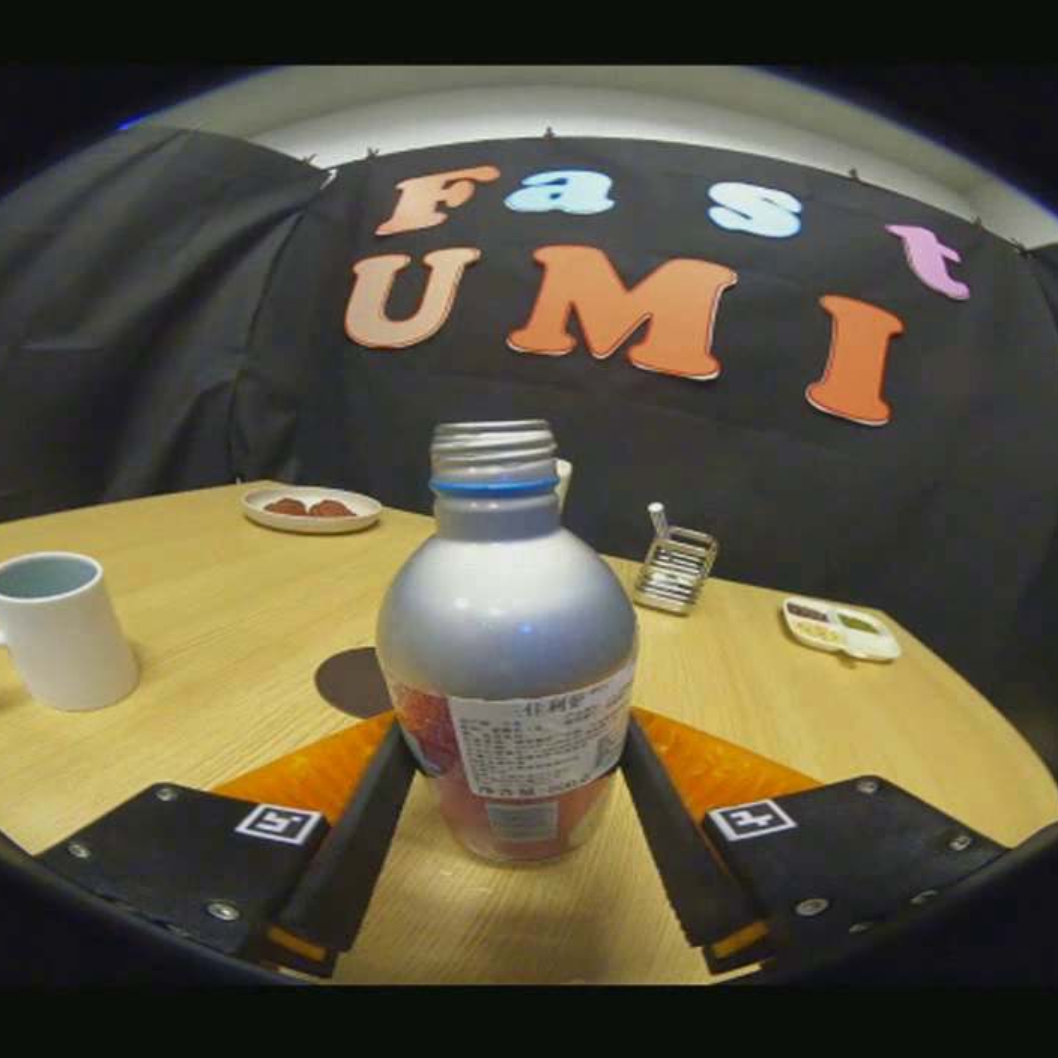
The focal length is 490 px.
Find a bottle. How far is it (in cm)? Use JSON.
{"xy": [505, 628], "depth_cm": 9.8}
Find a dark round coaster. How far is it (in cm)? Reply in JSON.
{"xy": [350, 686], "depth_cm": 33.4}
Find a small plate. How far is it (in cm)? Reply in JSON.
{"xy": [298, 523], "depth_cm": 67.5}
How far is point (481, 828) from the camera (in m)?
0.128
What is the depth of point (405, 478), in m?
1.078
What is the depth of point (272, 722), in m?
0.270
